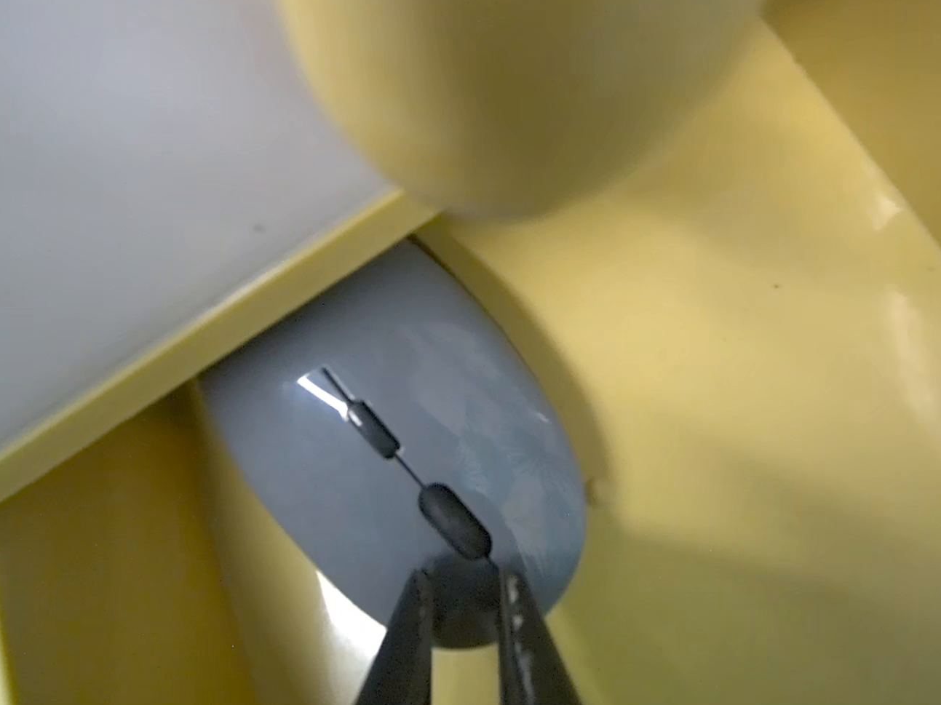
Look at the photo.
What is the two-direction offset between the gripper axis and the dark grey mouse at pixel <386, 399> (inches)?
left 0.6 in, then up 1.2 in

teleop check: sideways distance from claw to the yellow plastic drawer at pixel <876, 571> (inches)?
right 3.5 in

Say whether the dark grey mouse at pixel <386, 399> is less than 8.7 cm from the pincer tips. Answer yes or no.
yes

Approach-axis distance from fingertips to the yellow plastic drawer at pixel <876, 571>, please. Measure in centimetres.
1.1 cm

